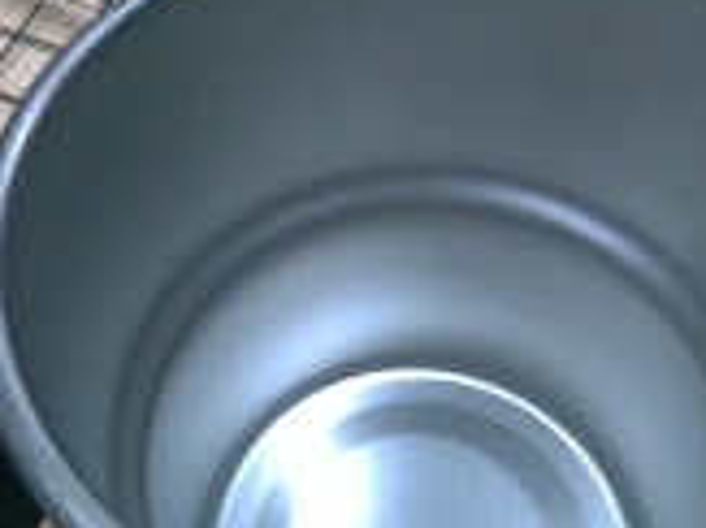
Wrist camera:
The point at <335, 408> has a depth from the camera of 12.6 centimeters.
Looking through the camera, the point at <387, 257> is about 11.8 centimeters away.
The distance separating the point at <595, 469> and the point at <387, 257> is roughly 3.7 centimeters.
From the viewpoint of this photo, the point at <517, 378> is 12.5 centimeters away.
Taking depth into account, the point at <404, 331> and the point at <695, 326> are 3.7 centimeters apart.
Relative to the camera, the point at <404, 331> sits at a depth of 12.5 centimeters.
